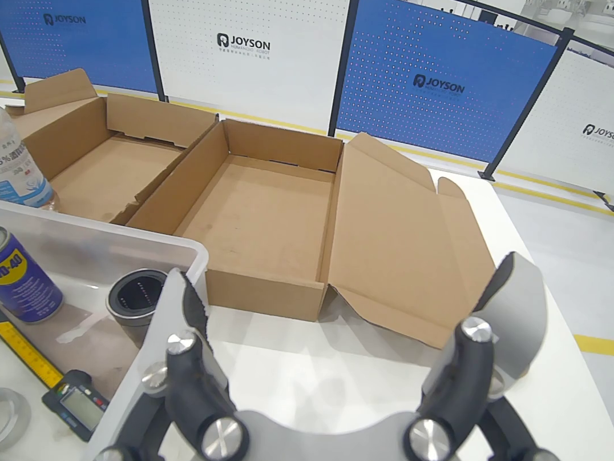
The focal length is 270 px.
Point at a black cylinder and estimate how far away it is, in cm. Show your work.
Pixel: (135, 299)
Endpoints: (122, 329), (143, 268)
Size in the image = √((143 − 122)² + (329 − 268)²) = 65 px
Real size ≈ 5.2 cm
Depth = focal length × real size ÷ size in the image = 270 × 5.2 ÷ 65 = 21.6 cm
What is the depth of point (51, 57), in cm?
207.4
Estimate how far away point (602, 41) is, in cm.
211.1
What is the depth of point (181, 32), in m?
1.93
